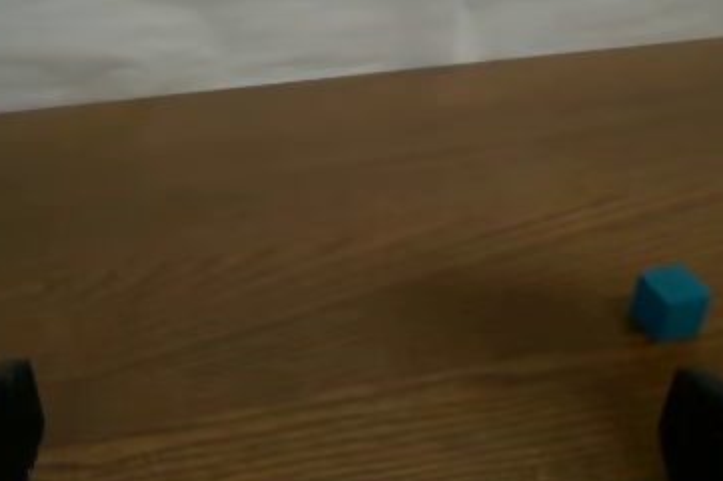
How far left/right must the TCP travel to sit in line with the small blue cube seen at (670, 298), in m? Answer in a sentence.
The side offset from the fingertips to the small blue cube seen at (670, 298) works out to 0.153 m right.

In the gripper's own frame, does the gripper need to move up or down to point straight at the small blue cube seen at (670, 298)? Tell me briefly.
Go down.

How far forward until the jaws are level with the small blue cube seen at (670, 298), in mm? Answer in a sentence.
In the gripper's forward direction, the gap from the tips to the small blue cube seen at (670, 298) measures 202 mm.

